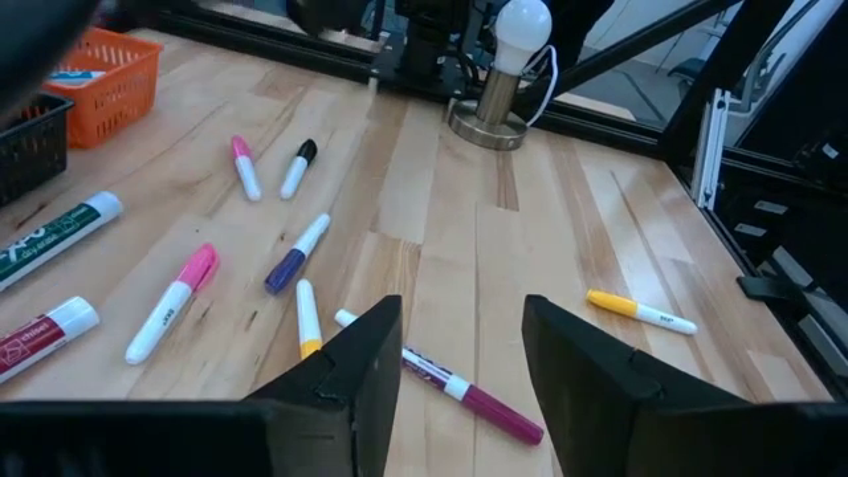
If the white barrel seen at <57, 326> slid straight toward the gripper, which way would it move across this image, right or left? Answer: right
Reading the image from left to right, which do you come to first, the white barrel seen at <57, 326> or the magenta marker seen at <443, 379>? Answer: the white barrel
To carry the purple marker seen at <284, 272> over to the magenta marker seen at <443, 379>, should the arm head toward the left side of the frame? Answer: no
